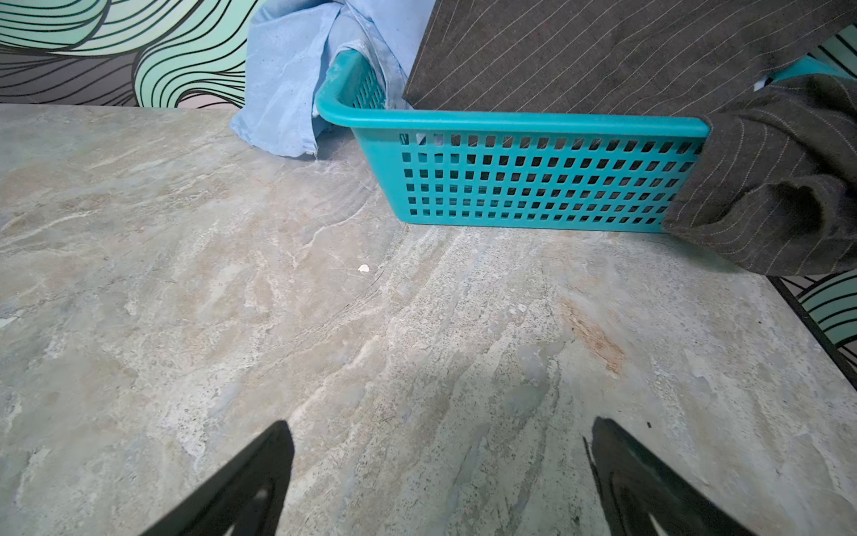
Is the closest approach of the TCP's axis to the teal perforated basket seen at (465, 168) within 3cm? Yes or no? No
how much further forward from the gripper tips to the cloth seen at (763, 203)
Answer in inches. Roughly 4.0in
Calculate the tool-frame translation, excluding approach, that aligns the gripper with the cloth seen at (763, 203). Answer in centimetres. Right 18.7cm / up 4.0cm
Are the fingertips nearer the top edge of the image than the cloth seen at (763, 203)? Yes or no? No
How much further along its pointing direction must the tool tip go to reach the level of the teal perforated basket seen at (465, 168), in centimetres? Roughly 15.2cm
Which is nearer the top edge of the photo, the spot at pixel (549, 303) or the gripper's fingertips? The spot at pixel (549, 303)
